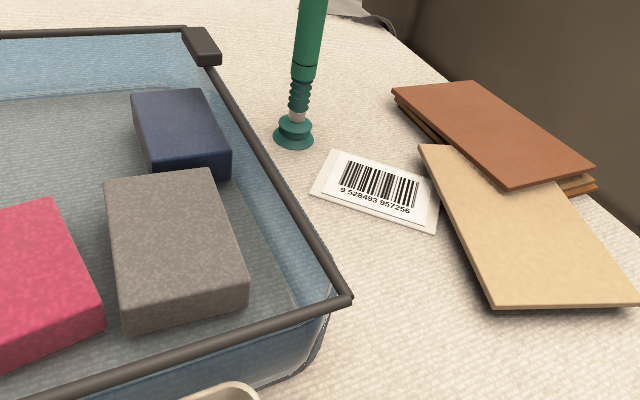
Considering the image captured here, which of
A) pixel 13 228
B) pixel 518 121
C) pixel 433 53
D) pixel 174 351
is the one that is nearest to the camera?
pixel 174 351

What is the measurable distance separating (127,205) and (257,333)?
0.115m

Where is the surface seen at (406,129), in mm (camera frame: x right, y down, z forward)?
(75, -61, 403)

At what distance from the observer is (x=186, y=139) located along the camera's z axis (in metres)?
0.294

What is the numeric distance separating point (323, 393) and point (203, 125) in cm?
18.4

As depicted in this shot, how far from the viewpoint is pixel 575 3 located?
62.72 inches

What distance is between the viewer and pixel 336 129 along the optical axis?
1.265 feet

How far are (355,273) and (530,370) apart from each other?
4.17 inches

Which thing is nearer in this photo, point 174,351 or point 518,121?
point 174,351

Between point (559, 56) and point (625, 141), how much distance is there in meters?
0.385

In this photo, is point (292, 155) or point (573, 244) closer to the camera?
point (573, 244)

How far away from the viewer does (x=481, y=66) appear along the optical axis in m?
2.007

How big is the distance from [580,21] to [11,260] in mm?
1834

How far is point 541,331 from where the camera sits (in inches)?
10.48

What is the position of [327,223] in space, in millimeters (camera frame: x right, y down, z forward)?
(5, 15, 302)

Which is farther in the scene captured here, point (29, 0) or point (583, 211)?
point (29, 0)

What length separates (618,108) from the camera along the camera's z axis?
5.034ft

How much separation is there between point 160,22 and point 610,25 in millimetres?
1556

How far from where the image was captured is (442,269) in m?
0.289

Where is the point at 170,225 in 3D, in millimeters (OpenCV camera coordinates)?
(-78, 13, 242)

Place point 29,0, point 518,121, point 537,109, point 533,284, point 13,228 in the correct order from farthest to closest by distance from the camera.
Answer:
point 537,109 > point 29,0 > point 518,121 > point 533,284 > point 13,228

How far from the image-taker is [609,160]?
5.230ft

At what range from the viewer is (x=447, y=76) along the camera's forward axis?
218.3 cm
